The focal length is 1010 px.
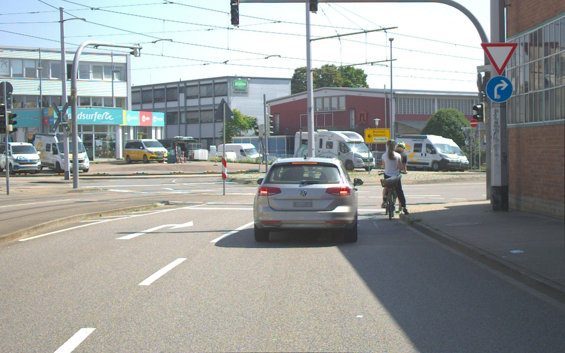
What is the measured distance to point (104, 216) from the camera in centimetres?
2514

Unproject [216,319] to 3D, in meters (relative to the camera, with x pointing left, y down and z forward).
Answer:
(0.60, 1.37, 9.48)

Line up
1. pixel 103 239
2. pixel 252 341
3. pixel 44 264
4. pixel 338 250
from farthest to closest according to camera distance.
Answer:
1. pixel 103 239
2. pixel 338 250
3. pixel 44 264
4. pixel 252 341

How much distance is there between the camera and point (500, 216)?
21.4 m

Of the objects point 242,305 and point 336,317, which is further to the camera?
point 242,305

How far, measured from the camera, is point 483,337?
846 cm

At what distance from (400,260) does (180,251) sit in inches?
141

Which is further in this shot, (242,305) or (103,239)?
(103,239)

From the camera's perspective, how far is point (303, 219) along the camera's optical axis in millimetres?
16673

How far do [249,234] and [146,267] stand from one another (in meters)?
5.92

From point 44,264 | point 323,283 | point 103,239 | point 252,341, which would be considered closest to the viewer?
point 252,341

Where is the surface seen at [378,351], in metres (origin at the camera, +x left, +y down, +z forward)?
(-0.77, 1.39, 7.91)

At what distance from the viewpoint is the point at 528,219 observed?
20.2m

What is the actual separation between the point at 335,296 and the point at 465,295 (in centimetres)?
144

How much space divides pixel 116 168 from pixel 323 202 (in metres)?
53.2

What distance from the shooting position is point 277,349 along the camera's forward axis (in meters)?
8.00

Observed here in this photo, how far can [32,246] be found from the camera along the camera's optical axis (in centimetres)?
1683

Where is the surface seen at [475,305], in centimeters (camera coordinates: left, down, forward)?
(-198, 134, 1024)

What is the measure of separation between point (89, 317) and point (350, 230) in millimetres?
7984

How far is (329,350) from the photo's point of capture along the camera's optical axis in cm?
794

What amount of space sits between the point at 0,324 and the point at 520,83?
615 inches

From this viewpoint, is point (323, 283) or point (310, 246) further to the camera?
point (310, 246)

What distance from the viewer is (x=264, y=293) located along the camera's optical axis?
11146 mm
